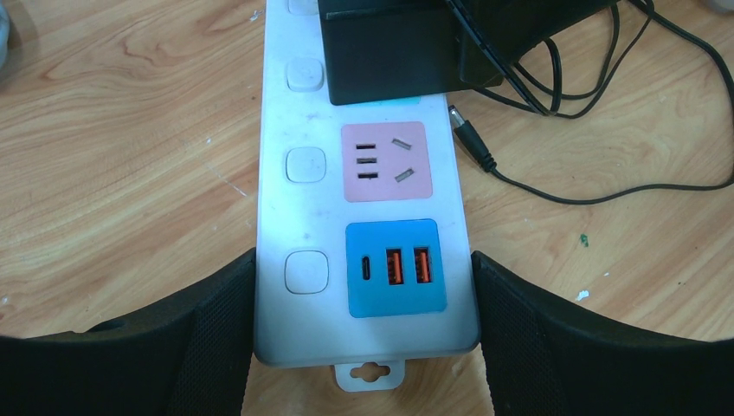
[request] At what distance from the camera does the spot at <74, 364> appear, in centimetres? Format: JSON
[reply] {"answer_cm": 5.2}
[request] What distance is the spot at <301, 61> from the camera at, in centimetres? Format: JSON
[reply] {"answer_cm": 15.9}
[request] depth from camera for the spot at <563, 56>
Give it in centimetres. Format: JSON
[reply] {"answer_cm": 20.5}
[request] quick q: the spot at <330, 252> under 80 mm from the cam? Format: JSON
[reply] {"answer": false}
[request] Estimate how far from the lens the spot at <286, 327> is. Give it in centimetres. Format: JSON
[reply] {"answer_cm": 12.4}
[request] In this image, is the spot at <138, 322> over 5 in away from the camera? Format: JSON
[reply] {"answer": false}
